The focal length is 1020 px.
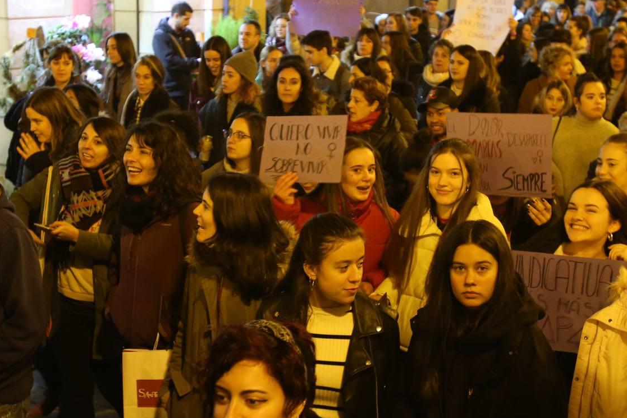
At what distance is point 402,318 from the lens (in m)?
4.62

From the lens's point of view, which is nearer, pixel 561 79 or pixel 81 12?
pixel 561 79

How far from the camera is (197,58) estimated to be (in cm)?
1169

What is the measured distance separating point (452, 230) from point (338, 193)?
1853 millimetres

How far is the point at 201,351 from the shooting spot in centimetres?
403

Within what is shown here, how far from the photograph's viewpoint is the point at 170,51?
11.2 meters

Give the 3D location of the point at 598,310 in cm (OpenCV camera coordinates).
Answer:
(118, 42, 427)

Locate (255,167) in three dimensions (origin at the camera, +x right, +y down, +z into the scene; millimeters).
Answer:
(-344, -246, 6082)

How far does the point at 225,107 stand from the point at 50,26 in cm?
494

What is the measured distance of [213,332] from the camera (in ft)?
13.2

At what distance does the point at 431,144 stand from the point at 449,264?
324cm

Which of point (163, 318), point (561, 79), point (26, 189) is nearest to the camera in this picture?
point (163, 318)

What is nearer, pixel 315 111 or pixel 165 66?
pixel 315 111

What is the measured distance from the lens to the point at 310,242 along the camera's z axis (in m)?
3.69

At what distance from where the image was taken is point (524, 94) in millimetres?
9914

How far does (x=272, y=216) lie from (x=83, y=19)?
30.2 feet

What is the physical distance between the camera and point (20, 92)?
1018 centimetres

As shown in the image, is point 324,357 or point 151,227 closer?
point 324,357

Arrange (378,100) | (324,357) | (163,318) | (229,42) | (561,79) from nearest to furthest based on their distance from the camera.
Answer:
1. (324,357)
2. (163,318)
3. (378,100)
4. (561,79)
5. (229,42)

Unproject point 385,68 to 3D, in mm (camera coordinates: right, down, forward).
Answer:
(598, -1170, 8576)

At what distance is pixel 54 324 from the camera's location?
5.28 m

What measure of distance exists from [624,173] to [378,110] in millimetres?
2097

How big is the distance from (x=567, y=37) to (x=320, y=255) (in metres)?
9.60
